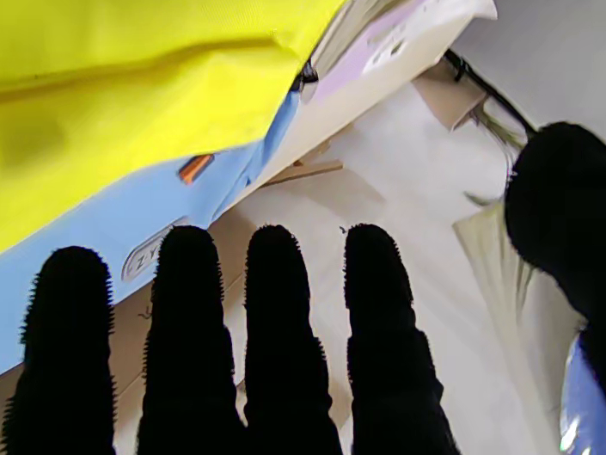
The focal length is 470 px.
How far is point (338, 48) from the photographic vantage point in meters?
0.418

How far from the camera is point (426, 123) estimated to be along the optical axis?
979mm

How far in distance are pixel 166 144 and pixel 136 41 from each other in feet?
0.183

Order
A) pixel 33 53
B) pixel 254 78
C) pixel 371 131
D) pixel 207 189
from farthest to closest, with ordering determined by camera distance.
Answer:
1. pixel 371 131
2. pixel 207 189
3. pixel 254 78
4. pixel 33 53

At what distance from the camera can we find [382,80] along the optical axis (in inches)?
26.53

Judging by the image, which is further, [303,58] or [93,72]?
[303,58]

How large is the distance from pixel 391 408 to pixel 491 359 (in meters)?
0.659

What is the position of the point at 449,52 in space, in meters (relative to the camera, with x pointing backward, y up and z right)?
(-1.047, 0.407, 0.341)

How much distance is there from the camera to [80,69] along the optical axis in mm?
156

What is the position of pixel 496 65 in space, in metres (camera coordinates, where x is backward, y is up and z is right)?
(-1.025, 0.368, 0.441)

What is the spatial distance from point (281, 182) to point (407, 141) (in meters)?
0.327

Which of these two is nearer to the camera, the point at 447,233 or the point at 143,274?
the point at 143,274

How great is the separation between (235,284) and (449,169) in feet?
1.760

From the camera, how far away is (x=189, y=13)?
177 millimetres

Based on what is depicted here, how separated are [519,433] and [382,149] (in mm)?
531

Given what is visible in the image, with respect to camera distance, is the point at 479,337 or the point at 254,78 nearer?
the point at 254,78

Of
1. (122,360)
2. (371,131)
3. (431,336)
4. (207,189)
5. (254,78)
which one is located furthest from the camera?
(371,131)

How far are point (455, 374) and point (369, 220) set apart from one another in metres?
0.270

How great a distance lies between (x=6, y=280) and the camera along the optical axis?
0.218 metres

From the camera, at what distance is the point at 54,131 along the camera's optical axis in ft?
0.501

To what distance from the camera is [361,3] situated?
381 mm

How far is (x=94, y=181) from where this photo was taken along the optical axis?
0.613 ft

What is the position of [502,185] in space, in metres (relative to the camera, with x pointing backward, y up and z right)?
(-0.951, 0.088, 0.415)
